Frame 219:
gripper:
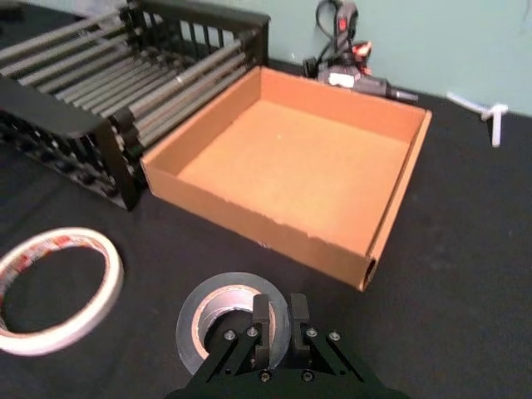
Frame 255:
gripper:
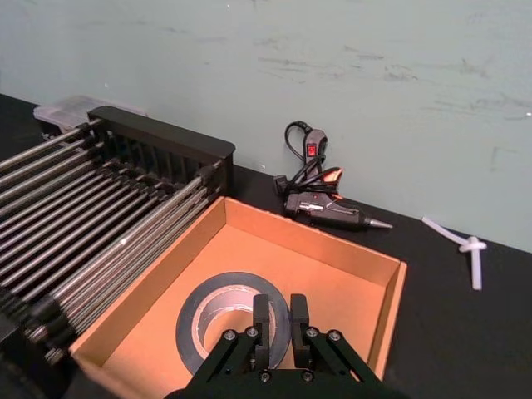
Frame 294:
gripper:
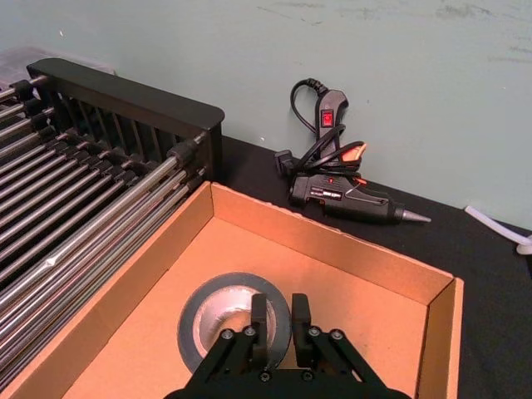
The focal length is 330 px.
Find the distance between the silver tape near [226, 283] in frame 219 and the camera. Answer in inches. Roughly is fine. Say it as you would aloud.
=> eight inches
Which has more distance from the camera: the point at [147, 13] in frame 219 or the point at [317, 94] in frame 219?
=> the point at [147, 13] in frame 219
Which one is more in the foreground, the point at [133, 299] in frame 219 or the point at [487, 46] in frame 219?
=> the point at [133, 299] in frame 219
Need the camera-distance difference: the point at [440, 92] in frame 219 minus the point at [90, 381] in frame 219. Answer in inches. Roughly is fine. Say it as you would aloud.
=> nine inches
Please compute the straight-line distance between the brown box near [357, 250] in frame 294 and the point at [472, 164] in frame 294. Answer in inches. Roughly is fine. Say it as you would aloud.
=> five inches
